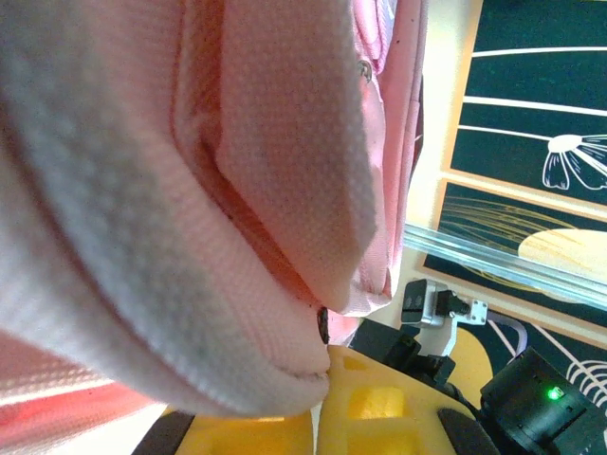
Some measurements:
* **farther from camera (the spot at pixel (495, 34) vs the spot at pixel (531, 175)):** spot at pixel (531, 175)
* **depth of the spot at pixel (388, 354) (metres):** 0.301
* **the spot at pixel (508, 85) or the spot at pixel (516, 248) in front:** spot at pixel (508, 85)
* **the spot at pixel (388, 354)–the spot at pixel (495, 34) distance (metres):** 0.356
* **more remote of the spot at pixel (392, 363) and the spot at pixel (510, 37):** spot at pixel (510, 37)
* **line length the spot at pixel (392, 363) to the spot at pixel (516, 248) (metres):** 0.605
